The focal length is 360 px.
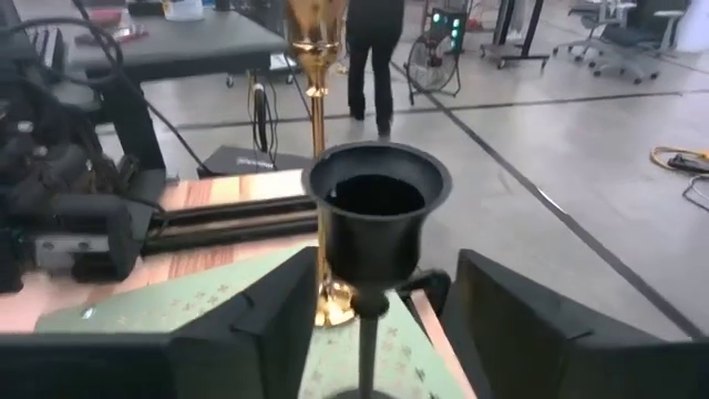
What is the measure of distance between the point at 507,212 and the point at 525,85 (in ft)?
7.025

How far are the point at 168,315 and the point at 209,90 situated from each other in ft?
10.800

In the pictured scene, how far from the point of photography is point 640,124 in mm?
2874

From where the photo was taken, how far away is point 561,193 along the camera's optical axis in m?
2.099

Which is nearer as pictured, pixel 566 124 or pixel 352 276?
pixel 352 276

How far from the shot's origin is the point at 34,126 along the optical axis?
0.908 ft

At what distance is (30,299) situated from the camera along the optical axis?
42.4 cm

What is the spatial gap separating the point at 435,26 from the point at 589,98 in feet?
5.686

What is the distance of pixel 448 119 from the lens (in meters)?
2.883

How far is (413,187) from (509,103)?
3435mm

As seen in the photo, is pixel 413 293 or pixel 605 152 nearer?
pixel 413 293

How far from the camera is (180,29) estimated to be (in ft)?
3.093

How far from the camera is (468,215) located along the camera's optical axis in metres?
1.917

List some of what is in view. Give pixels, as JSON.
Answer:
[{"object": "cup", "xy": [377, 212]}]

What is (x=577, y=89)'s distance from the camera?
3453 mm

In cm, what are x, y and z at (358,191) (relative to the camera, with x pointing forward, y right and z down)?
(11.6, 0.1, -0.3)

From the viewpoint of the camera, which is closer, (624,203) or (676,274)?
(676,274)

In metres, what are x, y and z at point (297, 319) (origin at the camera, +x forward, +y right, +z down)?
(0.080, -0.013, 0.026)
